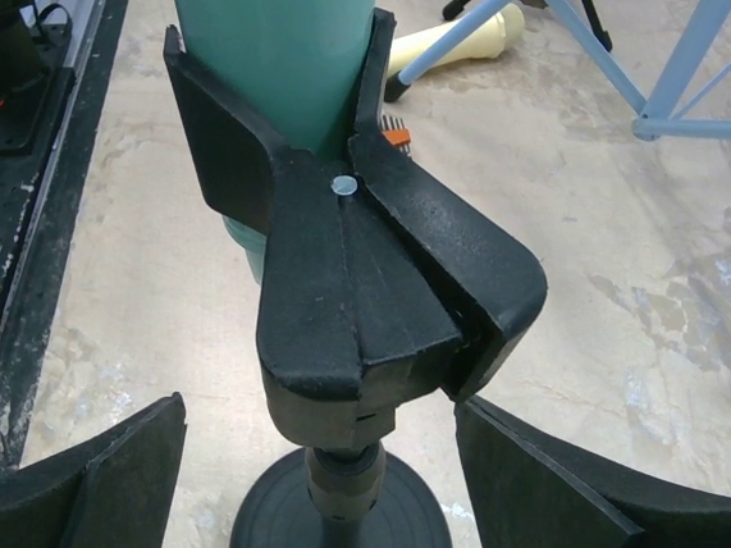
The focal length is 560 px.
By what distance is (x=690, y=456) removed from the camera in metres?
0.318

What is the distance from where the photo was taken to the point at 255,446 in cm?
30.8

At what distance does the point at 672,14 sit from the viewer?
625mm

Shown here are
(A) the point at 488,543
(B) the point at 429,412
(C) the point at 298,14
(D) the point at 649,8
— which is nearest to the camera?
(C) the point at 298,14

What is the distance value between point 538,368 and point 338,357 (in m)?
0.304

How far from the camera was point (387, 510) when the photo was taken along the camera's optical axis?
0.911 feet

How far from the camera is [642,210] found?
43.6 cm

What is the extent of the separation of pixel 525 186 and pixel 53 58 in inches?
17.99

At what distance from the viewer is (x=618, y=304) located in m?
0.380

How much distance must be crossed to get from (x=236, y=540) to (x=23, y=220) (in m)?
0.291

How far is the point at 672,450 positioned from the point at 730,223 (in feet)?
0.667

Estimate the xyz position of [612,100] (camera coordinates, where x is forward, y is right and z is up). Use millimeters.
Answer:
(522, 225, 159)

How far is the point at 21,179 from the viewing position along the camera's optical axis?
0.425 meters

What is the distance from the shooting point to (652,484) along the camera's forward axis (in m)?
0.083

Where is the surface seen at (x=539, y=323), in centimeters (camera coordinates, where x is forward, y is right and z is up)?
(36.8, 11.2, -3.2)

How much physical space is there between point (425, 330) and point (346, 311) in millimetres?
10

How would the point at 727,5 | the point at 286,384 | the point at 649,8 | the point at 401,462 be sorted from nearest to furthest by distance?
the point at 286,384 < the point at 401,462 < the point at 727,5 < the point at 649,8

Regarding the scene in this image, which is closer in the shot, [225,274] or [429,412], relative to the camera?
[429,412]

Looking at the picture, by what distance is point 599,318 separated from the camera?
372 mm

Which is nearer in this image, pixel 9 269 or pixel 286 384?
pixel 286 384

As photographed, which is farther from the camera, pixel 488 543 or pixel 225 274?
pixel 225 274

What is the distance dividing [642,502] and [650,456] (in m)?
0.285

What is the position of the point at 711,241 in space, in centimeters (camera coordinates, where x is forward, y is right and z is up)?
(41.9, 25.1, 2.4)
